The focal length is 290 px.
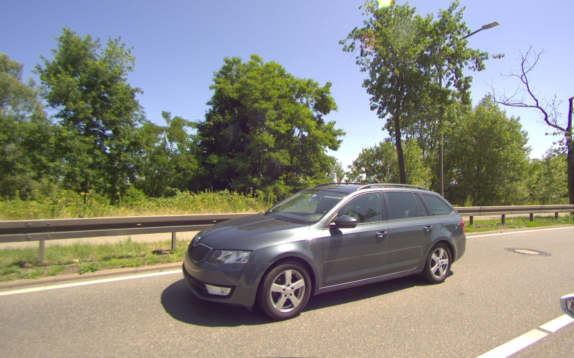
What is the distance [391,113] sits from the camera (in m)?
9.57

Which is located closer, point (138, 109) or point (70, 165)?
point (70, 165)

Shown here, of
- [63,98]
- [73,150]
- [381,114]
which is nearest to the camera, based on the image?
[381,114]

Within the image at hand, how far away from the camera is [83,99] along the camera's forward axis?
15.8 m

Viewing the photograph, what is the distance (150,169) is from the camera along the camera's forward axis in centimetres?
2099

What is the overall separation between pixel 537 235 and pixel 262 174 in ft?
46.4

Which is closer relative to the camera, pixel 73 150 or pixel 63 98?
pixel 73 150

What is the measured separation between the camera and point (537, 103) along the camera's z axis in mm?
15493

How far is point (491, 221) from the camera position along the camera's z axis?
36.4 feet

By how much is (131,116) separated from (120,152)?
5777mm

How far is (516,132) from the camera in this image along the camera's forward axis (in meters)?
20.8

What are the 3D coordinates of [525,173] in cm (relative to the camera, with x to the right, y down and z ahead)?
(1887, -56, 2348)

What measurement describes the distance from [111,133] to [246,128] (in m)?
8.99

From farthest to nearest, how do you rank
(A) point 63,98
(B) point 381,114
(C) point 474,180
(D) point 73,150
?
1. (C) point 474,180
2. (A) point 63,98
3. (D) point 73,150
4. (B) point 381,114

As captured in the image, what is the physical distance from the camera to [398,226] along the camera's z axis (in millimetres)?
4159

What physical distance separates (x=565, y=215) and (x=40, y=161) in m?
24.9

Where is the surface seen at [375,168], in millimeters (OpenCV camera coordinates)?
(7884, -1139, 26907)

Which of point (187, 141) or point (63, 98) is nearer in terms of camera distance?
point (63, 98)

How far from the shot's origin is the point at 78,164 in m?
15.0

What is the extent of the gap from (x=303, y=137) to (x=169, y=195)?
31.0ft

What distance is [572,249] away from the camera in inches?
276

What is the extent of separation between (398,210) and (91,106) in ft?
61.4

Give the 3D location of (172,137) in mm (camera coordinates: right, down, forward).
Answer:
(-7594, -2763, 19250)
